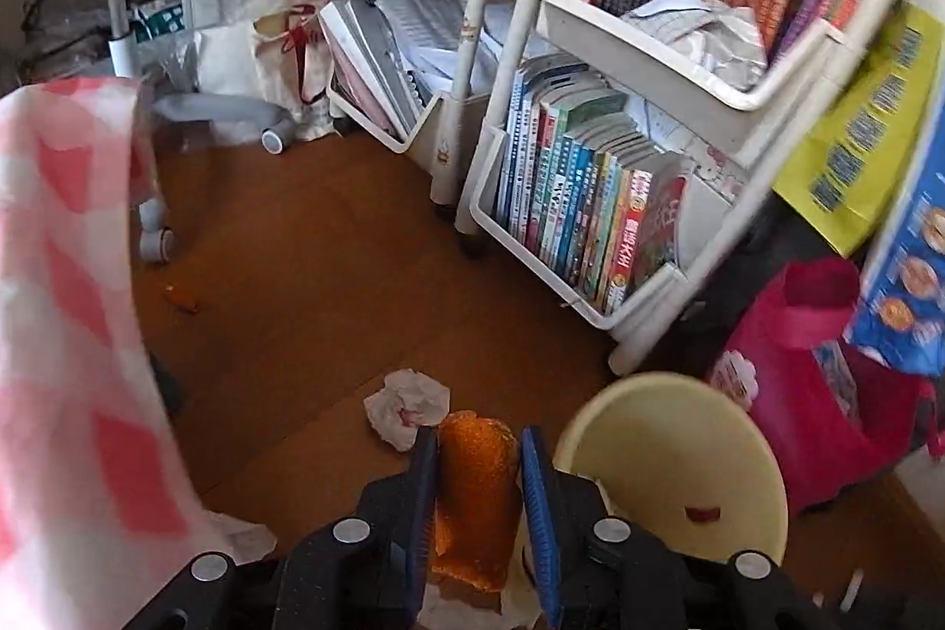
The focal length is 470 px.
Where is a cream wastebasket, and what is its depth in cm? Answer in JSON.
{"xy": [676, 405], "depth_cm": 37.6}
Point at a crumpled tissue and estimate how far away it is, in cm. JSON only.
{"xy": [407, 405], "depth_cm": 56.2}
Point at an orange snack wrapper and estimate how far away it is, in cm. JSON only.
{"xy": [475, 504], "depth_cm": 10.9}
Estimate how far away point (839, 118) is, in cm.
22.0
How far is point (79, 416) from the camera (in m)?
0.125
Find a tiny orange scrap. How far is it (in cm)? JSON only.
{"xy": [181, 300], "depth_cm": 56.7}
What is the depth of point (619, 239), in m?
0.560
